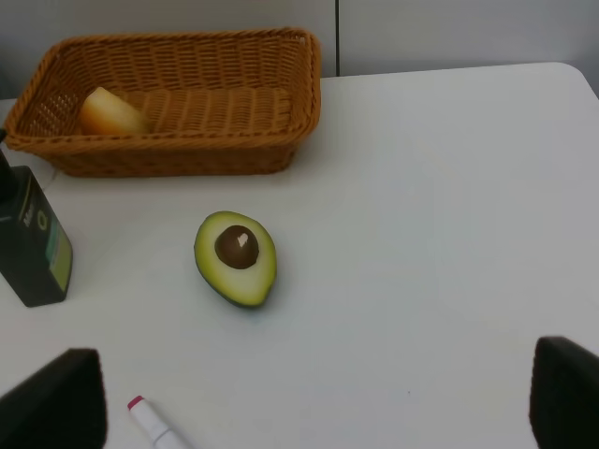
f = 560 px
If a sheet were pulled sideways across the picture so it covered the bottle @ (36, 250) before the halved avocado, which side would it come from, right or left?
left
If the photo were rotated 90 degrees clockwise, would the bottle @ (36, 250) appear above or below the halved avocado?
above
